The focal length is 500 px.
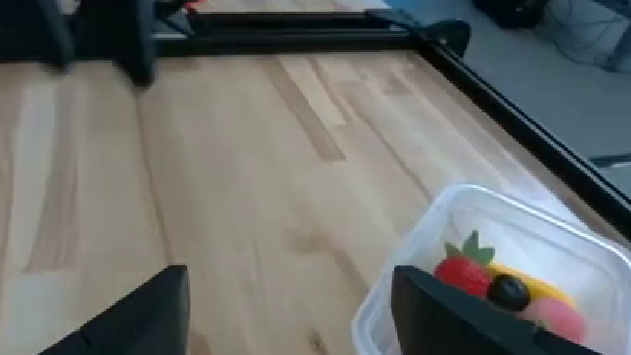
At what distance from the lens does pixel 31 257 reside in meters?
0.290

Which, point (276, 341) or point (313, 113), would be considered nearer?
point (276, 341)

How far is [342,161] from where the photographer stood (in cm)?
43.2

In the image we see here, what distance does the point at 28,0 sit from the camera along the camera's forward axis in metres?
0.176

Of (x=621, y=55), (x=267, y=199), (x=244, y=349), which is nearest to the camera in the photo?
(x=244, y=349)

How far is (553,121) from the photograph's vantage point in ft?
8.197

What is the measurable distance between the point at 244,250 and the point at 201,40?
0.294 metres

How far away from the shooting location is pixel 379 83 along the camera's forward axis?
559 millimetres

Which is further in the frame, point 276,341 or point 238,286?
point 238,286

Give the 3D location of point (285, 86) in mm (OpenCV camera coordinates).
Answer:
(-32, -94, 519)

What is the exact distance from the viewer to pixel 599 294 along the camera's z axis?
36.0cm

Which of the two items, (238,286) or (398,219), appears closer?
(238,286)

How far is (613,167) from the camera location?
226.7 centimetres

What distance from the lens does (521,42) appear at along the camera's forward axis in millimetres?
3257

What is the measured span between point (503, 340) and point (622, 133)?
2.821 meters

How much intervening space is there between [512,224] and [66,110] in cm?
36.8

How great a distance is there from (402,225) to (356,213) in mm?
35

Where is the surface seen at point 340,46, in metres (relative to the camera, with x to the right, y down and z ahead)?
(0.028, -0.155, 0.605)

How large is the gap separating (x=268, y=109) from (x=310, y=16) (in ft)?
0.679

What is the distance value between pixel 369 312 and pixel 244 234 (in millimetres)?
127

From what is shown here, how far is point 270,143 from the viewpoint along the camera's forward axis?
0.434 metres

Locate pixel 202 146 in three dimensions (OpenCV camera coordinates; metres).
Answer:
(-0.095, -0.026, 0.413)

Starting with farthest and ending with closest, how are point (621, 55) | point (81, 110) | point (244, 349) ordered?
point (621, 55), point (81, 110), point (244, 349)
